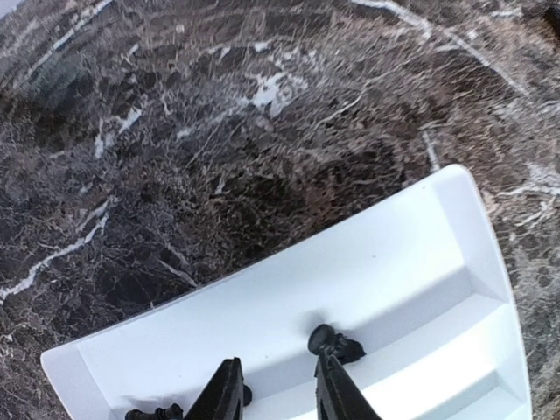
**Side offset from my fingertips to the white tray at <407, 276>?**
Right: 72 mm.

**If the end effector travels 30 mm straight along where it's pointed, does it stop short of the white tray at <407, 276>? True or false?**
True.

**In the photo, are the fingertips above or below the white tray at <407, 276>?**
Below.

